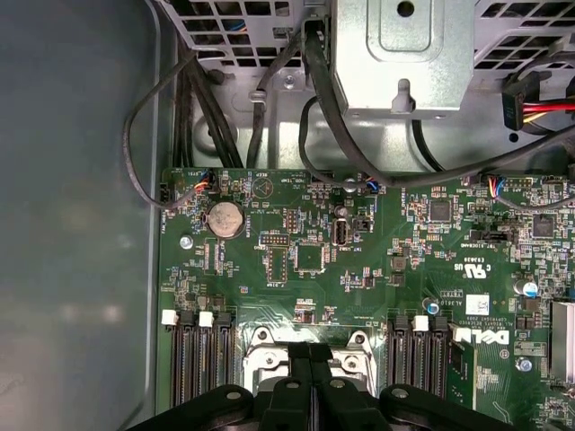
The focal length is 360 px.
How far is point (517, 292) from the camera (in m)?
0.199
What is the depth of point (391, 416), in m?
0.105
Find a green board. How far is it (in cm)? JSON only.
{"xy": [360, 269], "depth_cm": 20.4}
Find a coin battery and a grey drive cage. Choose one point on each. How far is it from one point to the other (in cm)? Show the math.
Coin battery: at (225, 218), depth ≈ 20.2 cm
Grey drive cage: at (404, 54), depth ≈ 12.3 cm
Offset in the image plane ≈ 9.5 cm
Depth offset = 20.2 − 12.3 = 7.9 cm
Distance = √(offset in the image plane² + depth offset²) = √(9.5² + 7.9²) = 12.4 cm
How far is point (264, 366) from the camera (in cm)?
20.0
